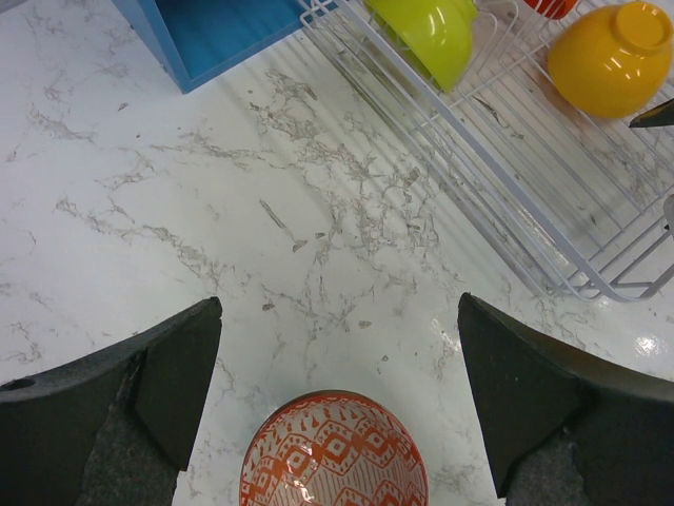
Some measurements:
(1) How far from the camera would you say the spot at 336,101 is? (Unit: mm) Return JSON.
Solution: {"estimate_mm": 421}
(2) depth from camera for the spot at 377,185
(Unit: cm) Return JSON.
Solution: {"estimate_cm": 39.7}
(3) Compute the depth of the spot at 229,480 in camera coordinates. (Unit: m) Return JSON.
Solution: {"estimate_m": 0.323}
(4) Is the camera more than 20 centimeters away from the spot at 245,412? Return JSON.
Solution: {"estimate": true}
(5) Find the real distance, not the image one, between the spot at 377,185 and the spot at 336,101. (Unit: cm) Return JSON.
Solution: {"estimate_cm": 10.0}
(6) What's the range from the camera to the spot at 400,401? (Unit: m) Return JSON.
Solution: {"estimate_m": 0.346}
